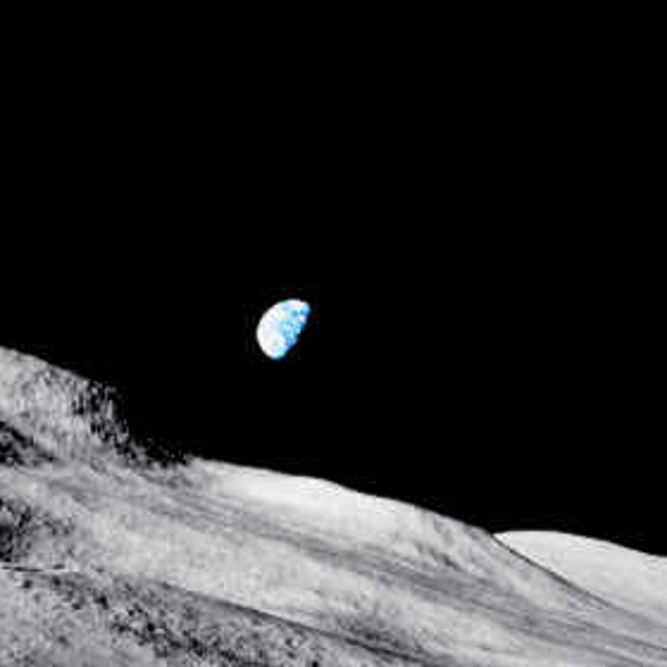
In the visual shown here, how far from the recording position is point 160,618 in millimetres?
46037

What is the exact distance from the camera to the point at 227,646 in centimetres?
4191

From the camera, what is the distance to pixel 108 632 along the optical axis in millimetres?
38935

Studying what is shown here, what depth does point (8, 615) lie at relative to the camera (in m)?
37.8

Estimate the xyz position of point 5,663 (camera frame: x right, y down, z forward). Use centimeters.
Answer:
(-1229, 1294, 2940)

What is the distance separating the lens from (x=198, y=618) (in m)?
49.0

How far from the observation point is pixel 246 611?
58.9m

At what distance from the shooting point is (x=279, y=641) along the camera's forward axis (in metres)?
47.0

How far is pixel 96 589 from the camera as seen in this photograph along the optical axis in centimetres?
5121

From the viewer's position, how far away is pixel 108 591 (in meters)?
51.3
